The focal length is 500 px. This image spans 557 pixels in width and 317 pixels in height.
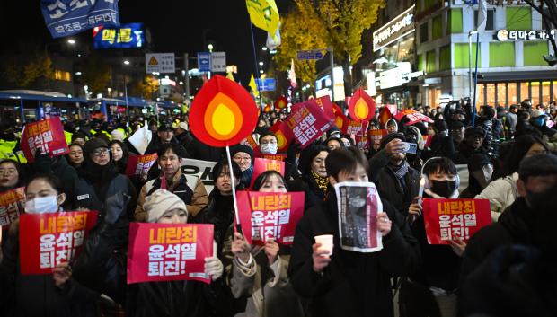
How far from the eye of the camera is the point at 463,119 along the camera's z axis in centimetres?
1250

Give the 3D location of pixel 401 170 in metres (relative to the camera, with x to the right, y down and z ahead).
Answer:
(1.34, 0.13, 5.40)

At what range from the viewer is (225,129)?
3658mm

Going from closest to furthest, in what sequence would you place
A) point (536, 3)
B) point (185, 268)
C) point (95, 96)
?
point (185, 268), point (536, 3), point (95, 96)

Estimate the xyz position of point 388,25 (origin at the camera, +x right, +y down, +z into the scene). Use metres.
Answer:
(10.11, -12.22, 45.53)

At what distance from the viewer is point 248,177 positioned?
221 inches

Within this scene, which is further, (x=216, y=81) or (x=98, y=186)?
(x=98, y=186)

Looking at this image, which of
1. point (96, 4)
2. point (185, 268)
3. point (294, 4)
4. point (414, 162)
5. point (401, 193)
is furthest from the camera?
point (294, 4)

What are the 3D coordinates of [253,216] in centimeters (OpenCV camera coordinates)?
(-17, 41, 346)

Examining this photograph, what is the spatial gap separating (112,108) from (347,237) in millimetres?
45375

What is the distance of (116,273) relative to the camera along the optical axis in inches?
131

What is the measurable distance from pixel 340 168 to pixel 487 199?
4.16ft

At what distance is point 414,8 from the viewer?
127 ft

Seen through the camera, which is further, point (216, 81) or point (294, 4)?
point (294, 4)

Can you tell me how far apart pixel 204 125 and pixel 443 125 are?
28.3ft

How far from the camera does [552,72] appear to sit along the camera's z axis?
3384 cm

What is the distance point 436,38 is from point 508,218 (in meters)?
37.2

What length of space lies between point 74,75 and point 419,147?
7116 centimetres

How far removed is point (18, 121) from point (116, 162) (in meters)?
18.6

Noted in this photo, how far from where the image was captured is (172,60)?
1027 inches

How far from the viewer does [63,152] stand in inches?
280

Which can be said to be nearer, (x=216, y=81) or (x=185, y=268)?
(x=185, y=268)

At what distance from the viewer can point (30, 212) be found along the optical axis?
139 inches
